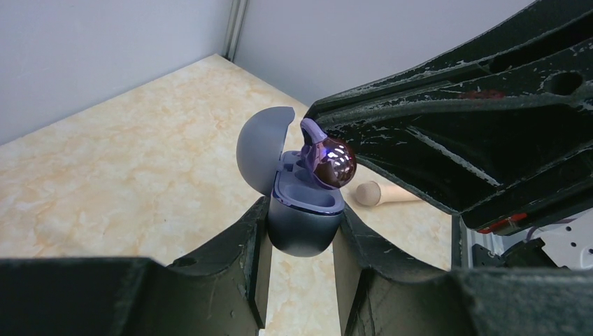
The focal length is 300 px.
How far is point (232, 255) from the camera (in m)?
0.080
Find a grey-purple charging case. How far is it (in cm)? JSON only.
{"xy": [305, 206], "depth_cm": 10.3}
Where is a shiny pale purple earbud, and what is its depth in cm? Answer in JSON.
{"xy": [328, 157], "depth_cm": 10.3}
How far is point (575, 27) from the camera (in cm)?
9.6
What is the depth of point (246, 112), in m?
0.669
